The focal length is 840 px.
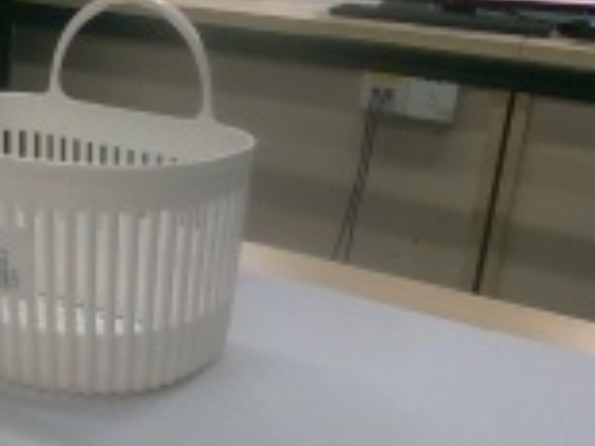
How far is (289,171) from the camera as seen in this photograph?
163.8cm

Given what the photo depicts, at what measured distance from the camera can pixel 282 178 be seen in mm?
1648

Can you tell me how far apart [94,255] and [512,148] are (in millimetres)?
1261

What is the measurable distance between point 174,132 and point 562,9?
59.31 inches

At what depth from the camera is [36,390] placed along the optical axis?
1.096 feet

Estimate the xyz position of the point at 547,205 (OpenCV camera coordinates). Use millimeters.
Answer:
(429, -28, 1501)

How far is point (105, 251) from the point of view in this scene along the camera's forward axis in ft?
1.026

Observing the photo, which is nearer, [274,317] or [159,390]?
[159,390]

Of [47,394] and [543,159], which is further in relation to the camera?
[543,159]

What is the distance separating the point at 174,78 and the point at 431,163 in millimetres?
543

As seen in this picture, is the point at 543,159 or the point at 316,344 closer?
the point at 316,344

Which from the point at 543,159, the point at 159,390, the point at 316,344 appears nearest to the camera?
the point at 159,390

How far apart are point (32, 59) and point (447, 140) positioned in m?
0.888

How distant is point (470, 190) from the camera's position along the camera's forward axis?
1532 mm

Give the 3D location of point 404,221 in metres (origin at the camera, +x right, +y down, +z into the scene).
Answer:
(0.197, -0.002, 1.587)

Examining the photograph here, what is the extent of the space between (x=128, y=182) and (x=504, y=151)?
1.265 meters

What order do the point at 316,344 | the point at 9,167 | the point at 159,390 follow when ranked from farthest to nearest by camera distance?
the point at 316,344
the point at 159,390
the point at 9,167

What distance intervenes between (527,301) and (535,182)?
0.221 metres

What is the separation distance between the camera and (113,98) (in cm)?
175.8

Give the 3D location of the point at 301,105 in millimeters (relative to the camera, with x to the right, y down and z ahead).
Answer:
(4, -220, 1595)

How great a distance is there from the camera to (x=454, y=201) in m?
1.547

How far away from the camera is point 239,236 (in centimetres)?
36.5

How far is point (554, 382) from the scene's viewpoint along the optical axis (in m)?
0.388
